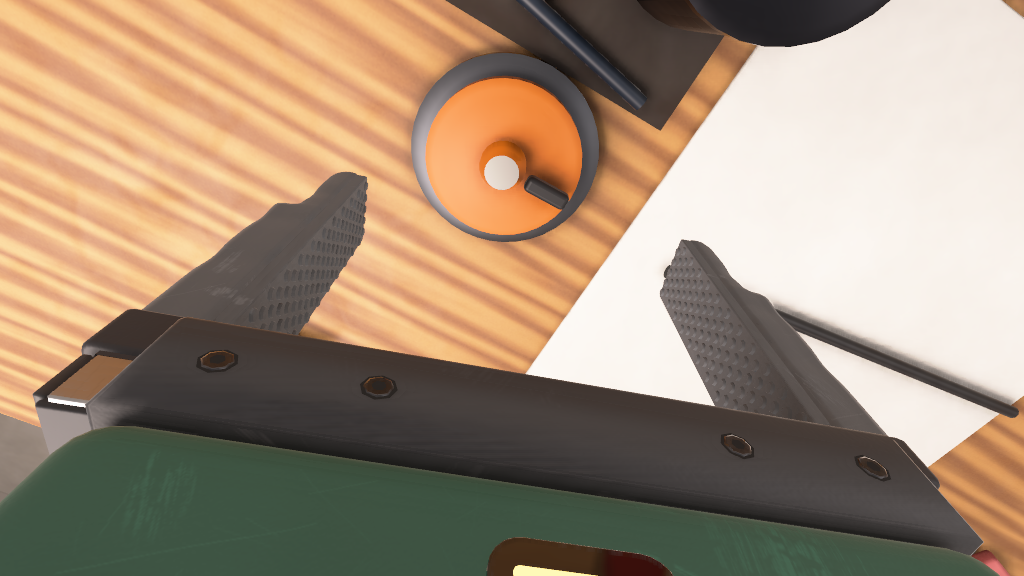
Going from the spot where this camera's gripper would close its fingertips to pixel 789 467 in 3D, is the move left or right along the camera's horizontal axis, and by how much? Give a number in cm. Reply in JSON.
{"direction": "right", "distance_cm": 3.5}

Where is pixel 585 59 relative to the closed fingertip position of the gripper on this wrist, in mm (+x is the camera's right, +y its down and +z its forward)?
(40, -117, 118)

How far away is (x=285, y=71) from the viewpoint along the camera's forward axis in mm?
319

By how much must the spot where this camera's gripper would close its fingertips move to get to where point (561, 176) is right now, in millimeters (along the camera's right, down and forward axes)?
(27, -51, 130)

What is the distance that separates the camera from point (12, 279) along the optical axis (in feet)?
1.300

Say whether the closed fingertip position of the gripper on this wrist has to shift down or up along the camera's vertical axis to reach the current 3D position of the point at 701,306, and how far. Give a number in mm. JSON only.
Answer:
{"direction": "down", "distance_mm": 23}

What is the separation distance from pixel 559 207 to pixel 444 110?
0.288ft

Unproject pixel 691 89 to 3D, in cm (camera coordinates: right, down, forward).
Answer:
(11.0, -12.2, 31.7)

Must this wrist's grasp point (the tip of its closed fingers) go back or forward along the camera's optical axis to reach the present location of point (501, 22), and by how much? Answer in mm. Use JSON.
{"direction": "forward", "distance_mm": 117}

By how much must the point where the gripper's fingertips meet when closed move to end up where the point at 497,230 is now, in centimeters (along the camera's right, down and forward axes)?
(-1.3, -2.0, 14.9)

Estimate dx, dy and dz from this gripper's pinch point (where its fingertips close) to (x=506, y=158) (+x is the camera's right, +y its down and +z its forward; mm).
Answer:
(-6, -55, 106)

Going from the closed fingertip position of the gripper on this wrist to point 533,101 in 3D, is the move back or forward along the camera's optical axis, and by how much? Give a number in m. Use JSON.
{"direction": "forward", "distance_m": 0.110}

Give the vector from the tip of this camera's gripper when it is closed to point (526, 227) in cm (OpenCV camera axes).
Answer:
(0.6, -2.1, 14.7)

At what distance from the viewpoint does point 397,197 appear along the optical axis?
0.356 meters

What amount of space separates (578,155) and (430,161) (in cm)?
9.0

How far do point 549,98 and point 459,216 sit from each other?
9.1 cm

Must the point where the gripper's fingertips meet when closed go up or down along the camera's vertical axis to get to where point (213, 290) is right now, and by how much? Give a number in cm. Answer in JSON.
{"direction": "down", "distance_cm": 1.8}

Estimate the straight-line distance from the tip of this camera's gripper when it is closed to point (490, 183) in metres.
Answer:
0.122

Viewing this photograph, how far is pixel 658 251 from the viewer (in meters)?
0.366

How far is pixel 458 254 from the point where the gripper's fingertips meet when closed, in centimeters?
19.5
